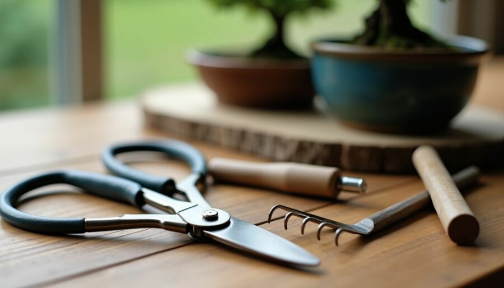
Work out which of the wooden tool with metal tip at pixel (287,177) and the brown ceramic pot at pixel (256,80) is closer to the camera.
wooden tool with metal tip
Give me the depth of the bonsai rake. Report lengths in millimetres. Leave out the unit.
651
From the camera, how far is the tapered wooden stick? Report lengths in millimetres. Leave out the unit.
642
What depth would a depth sensor at the camera report for the blue ceramic pot at pixel (397,83)? Report lengths in millimetres. Leave out the unit.
793
How far is the glazed pot rim at pixel (405,55) from me, looking through this camera? Report lengths in millimetres. Leave out the unit.
779
Does the camera see the surface at (245,103) from a shorter distance than the surface at (52,207)? Return a boolean.
False
how far away is the wooden tool with metal tip at pixel (287,177) from the glazed pot rim at pixel (405,55)
Report lengths in millimetres. Leave out the unit.
158
Now find how far the surface at (52,207) is from the bonsai rake at pixel (378,216). Report lengths in millimetres. Leave out the unit.
247
